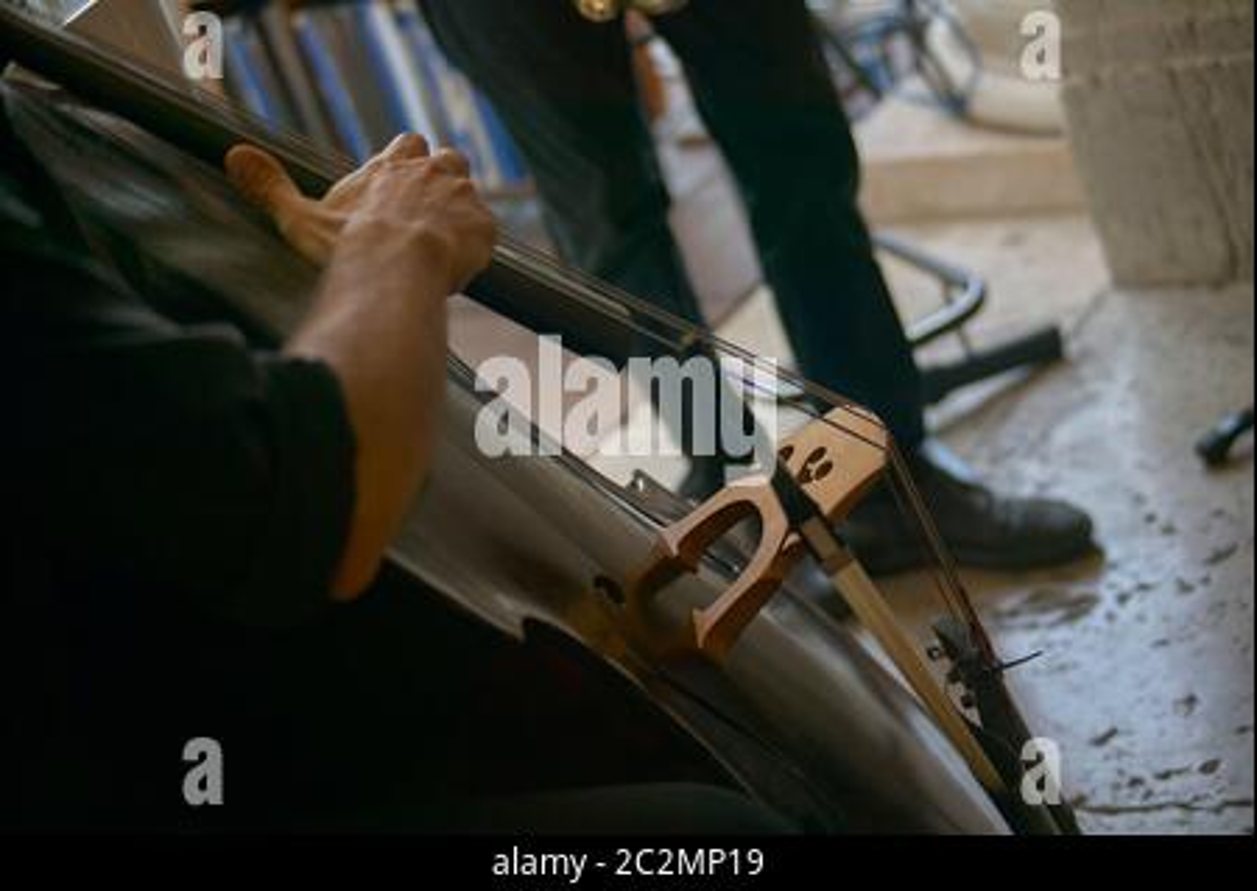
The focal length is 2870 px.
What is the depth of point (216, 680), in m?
1.575
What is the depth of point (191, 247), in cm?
166.9
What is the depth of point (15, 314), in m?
1.473
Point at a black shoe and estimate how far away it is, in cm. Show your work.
Pixel: (967, 523)
Opposite edges: (844, 523), (1090, 532)
Size in the image = √((1090 − 844)² + (532 − 523)²) = 246 px
True size ≈ 25.0 cm
Distance from the camera = focal length × true size / size in the image = 2870 × 25.0 / 246 = 291.7 cm
